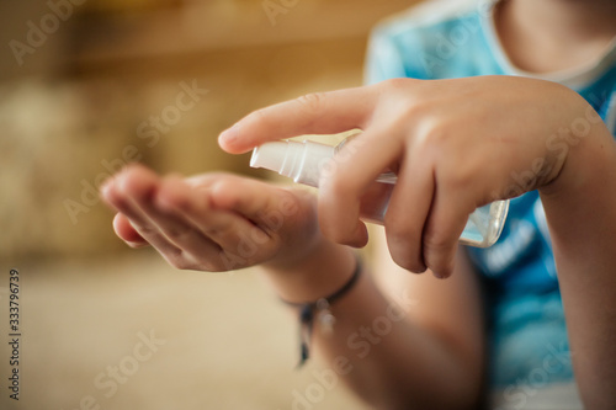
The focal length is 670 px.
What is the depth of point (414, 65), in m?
0.412
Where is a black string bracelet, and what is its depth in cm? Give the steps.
Pixel: (320, 313)
Opposite edges: (297, 366), (360, 260)
Size in the image = √((360 - 297)² + (366 - 260)²) = 123 px
Physical size ≈ 5.6 cm
Depth = focal length · physical size / size in the image = 670 · 5.6 / 123 = 30.5 cm
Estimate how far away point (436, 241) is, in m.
0.221
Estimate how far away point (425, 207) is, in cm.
21.6
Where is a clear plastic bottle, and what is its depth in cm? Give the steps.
Pixel: (376, 195)
Opposite edges: (255, 148), (499, 232)
Size in the image = √((499 - 255)² + (232 - 148)²) = 258 px
Physical size ≈ 9.2 cm
Depth = focal length · physical size / size in the image = 670 · 9.2 / 258 = 23.9 cm
